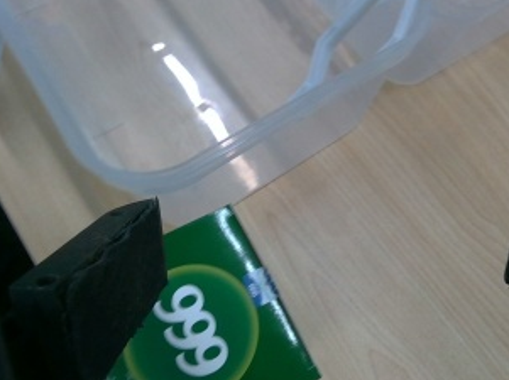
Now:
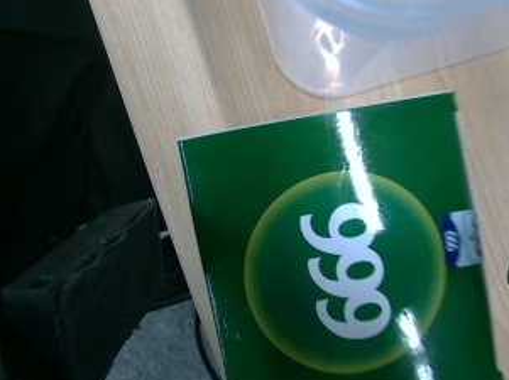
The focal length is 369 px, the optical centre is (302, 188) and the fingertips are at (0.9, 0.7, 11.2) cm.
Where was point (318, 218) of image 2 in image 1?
[164, 302]
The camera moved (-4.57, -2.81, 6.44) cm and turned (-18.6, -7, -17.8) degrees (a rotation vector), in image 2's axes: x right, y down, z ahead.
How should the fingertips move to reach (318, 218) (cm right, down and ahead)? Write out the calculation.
Same point in image 1: (164, 302)
Lens distortion: small
With the camera's turn undone = (164, 302) rotated by (18.6, 7, 17.8) degrees = (208, 141)
Disparity in x = 208 - 318 = -110 px
Pixels from centre = 208 - 302 = -94 px
Depth = (focal length × move right - pixels from centre × move ahead) / disparity = (369 × (-4.57) - (-94) × 6.44) / (-110) = (-1686.33 - (-605.36)) / (-110) = -1080.97 / (-110) = 9.8 cm
Right of the camera = (x - centre x) × depth / focal length = (318 - 302) × 9.8 / 369 = 0.4 cm
Down from the camera = (y - centre y) × depth / focal length = (218 - 188) × 9.8 / 369 = 0.8 cm
From the fingertips = (right, down, depth) - fingertips = (0.4, 0.8, 9.8) - (0.9, 0.7, 11.2) = (-0.5, 0.1, -1.4) cm
Would closing now pinch that exact spot? yes
